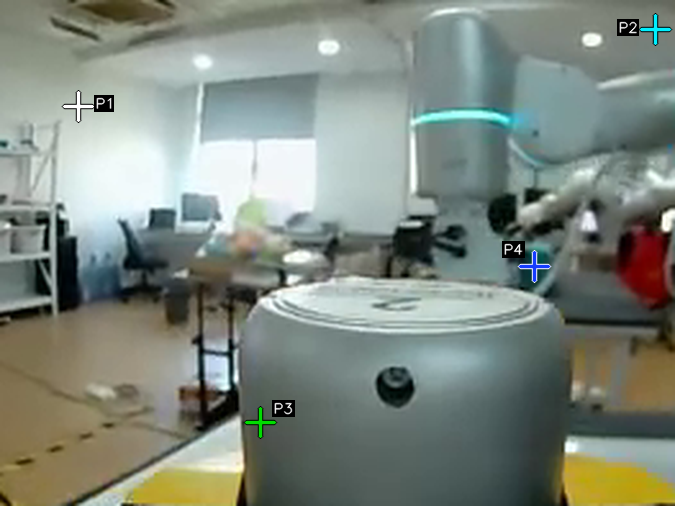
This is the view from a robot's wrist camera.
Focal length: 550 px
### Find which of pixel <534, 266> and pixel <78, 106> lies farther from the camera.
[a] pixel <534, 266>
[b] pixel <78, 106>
b

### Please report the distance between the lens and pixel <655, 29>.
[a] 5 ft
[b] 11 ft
b

